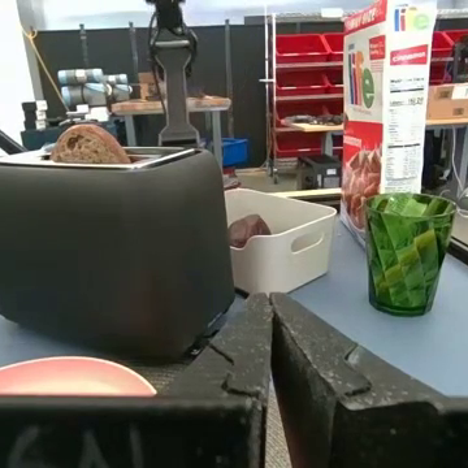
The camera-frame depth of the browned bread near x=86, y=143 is 36 centimetres.
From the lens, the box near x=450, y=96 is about 296 centimetres away.
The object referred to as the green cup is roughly 13 centimetres long.
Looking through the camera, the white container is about 46 centimetres away.
